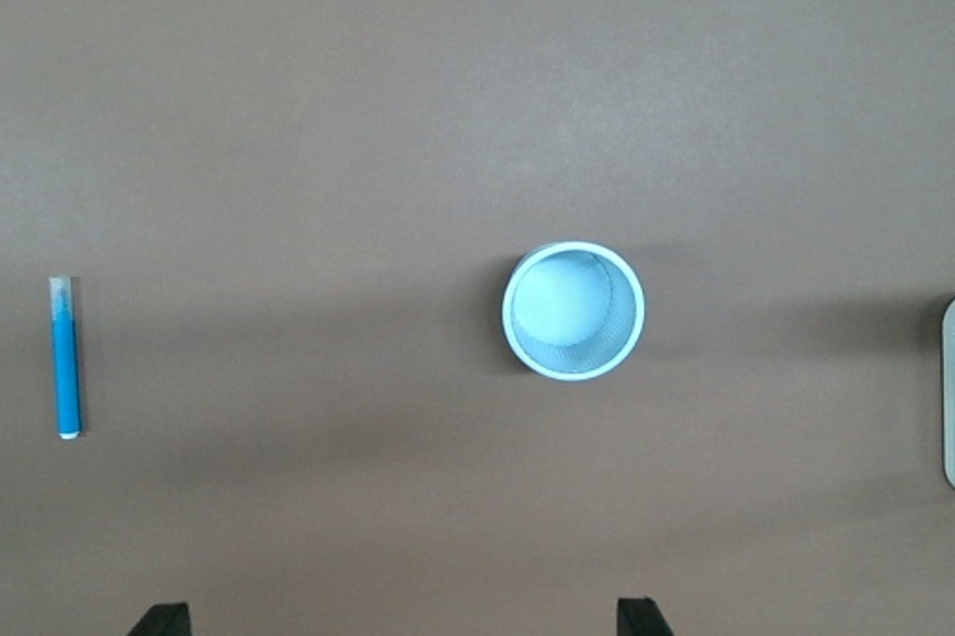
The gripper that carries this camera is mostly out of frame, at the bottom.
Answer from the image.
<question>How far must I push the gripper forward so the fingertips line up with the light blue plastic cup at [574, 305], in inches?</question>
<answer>~15.5 in.</answer>
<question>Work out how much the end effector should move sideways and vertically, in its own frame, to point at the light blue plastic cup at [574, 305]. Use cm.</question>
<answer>Right: 10.7 cm, up: 4.9 cm.</answer>
